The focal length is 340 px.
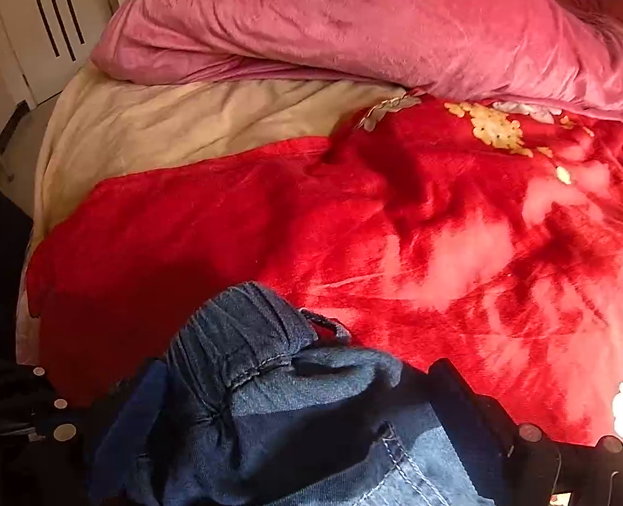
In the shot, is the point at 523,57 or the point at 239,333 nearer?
the point at 239,333

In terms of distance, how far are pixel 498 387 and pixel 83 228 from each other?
0.843 ft

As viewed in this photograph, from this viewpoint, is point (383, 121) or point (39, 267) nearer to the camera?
point (39, 267)

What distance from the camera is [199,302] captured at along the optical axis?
16.5 centimetres

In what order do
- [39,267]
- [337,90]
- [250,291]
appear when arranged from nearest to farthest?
[250,291] < [39,267] < [337,90]

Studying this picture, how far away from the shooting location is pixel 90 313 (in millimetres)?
164

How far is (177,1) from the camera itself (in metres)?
0.265

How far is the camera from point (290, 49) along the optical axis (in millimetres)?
287

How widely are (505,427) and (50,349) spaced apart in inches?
9.12

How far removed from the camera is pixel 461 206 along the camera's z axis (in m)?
0.198

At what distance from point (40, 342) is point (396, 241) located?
0.786 ft

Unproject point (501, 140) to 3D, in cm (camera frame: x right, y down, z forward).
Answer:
(16.4, -9.9, 24.6)

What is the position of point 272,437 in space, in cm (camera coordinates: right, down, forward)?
(-1.1, 5.3, 8.7)

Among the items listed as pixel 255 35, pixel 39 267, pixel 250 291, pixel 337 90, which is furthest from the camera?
pixel 337 90

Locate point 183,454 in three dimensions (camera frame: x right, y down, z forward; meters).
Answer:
(-0.039, 0.061, 0.084)

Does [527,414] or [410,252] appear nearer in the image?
[527,414]

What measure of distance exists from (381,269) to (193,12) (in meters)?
0.316

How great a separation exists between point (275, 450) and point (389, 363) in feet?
0.147

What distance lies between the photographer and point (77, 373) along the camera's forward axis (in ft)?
0.484

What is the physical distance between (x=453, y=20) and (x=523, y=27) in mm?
89

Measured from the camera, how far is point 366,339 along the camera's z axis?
0.149 metres

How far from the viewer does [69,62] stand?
1.723m

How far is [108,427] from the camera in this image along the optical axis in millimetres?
66
